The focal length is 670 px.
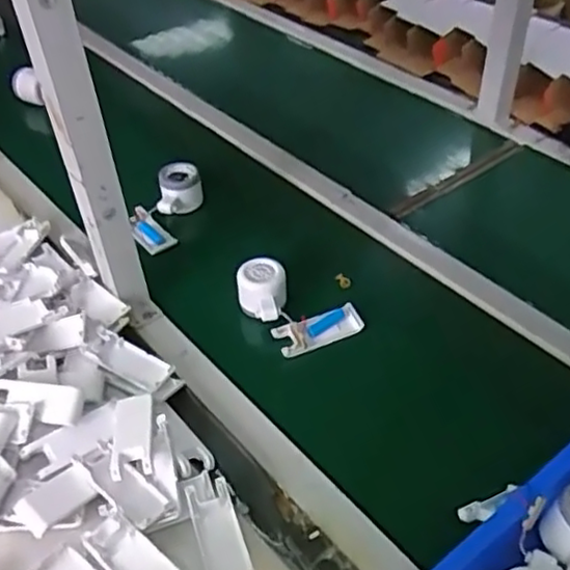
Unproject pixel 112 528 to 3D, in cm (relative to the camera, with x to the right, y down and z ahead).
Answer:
(-15.2, 21.5, 58.2)

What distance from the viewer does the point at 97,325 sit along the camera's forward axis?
75.2 cm

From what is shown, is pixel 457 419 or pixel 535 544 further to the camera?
pixel 457 419

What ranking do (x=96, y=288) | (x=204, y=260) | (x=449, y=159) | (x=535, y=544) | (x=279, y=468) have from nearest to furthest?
(x=535, y=544), (x=279, y=468), (x=96, y=288), (x=204, y=260), (x=449, y=159)

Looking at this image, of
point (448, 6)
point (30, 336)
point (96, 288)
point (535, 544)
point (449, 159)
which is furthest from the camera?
point (448, 6)

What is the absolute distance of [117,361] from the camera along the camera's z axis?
2.392ft

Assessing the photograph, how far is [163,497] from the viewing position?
0.61 m

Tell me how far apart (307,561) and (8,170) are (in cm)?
78.4

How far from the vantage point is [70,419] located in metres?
0.64

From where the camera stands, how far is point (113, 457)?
0.62m

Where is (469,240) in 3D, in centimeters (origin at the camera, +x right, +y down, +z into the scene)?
(30.0, -7.2, 108.4)

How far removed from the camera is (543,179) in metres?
1.04

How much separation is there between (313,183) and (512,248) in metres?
0.34

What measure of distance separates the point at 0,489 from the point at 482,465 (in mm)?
530

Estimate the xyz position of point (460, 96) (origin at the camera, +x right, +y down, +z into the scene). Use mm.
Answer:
(303, -326, 1166)

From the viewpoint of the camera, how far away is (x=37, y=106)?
1.19 m

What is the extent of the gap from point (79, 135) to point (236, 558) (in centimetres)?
42.2

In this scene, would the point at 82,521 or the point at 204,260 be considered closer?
the point at 82,521

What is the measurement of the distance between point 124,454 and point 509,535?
1.139ft

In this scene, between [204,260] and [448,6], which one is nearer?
[204,260]

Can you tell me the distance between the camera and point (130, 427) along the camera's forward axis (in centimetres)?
65.3

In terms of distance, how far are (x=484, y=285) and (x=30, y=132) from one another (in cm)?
85.3

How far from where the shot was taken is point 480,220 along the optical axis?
1072 millimetres
